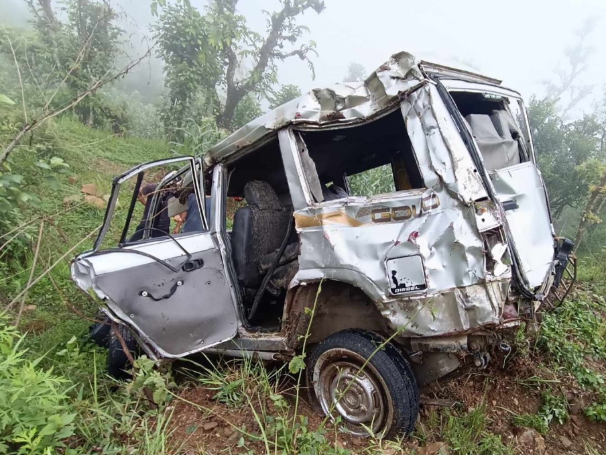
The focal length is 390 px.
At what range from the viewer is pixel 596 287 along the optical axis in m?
4.71

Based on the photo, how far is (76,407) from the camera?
234 centimetres

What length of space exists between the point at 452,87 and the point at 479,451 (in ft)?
7.07

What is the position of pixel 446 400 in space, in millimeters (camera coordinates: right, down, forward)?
(982, 1183, 2653)

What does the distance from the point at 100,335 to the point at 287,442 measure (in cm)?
233

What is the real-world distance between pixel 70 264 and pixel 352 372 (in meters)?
1.92

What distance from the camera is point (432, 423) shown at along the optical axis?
2527 millimetres

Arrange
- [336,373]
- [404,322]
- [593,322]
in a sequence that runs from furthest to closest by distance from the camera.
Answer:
[593,322] > [336,373] > [404,322]

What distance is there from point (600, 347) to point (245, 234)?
3228mm

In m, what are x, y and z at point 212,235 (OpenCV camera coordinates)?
(-0.70, 0.06, 3.03)

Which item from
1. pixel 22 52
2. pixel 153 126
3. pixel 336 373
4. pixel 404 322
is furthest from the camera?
pixel 153 126

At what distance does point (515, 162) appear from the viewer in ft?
8.54

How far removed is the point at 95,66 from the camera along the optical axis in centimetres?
1007

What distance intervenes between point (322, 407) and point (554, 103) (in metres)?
15.1

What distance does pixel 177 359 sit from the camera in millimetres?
2948

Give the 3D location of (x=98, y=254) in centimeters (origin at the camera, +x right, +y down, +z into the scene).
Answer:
(-137, 18, 264)

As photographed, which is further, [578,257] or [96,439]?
[578,257]

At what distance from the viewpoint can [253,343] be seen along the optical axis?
2.88 meters

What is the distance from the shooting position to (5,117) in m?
3.82

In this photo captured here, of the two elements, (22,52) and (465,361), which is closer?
(465,361)

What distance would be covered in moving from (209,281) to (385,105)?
1.73 meters

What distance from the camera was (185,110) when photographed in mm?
11005

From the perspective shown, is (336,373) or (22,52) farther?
(22,52)
